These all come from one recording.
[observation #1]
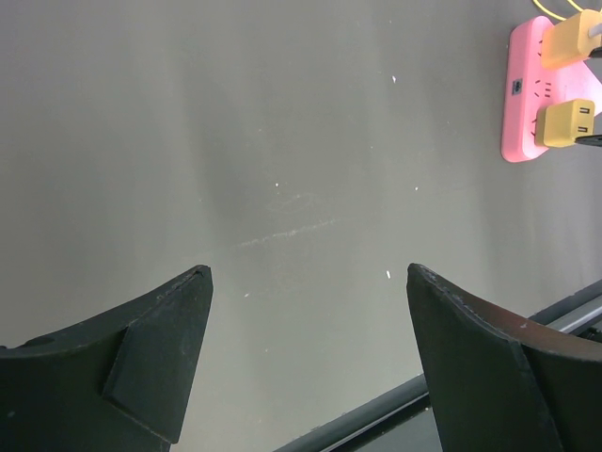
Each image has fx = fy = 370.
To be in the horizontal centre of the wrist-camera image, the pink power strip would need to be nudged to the left.
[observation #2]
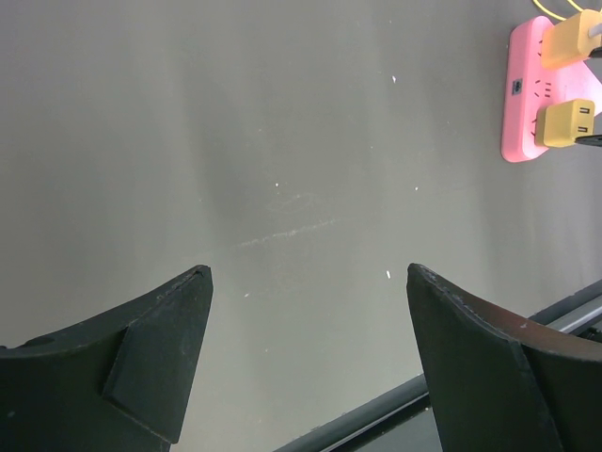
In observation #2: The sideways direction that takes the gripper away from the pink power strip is left.
